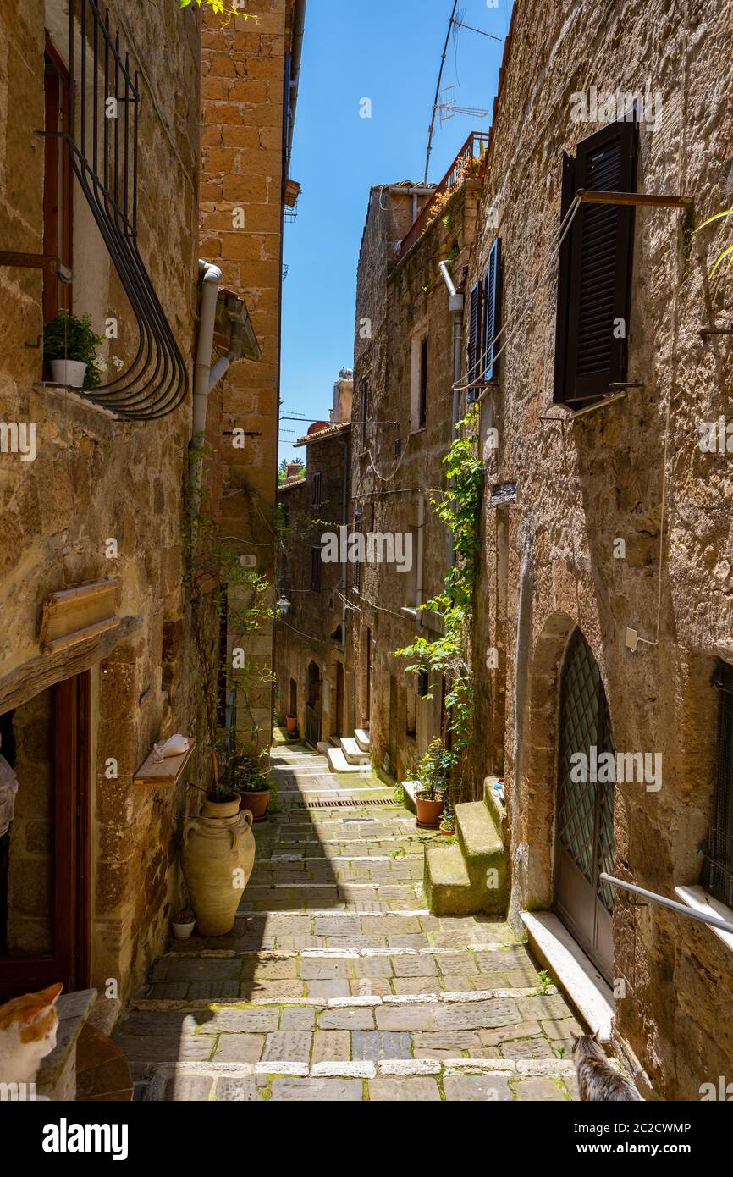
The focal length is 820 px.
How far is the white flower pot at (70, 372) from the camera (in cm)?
277.3
